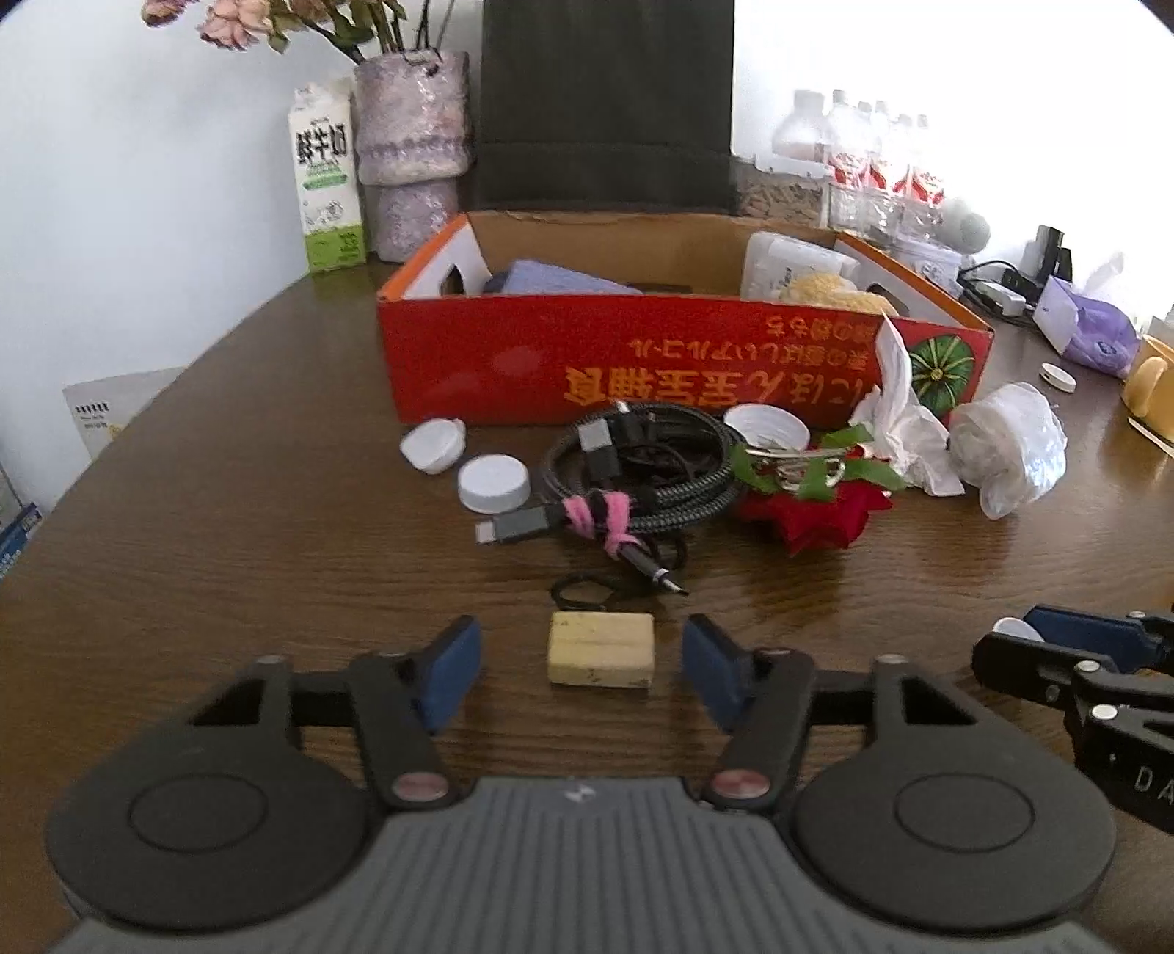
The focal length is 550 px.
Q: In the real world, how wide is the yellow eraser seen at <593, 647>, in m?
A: About 0.032 m
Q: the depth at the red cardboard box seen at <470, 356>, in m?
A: About 0.247 m
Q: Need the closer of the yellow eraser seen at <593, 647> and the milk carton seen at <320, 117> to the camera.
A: The yellow eraser
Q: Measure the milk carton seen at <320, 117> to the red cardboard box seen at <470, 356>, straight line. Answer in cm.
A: About 46.8 cm
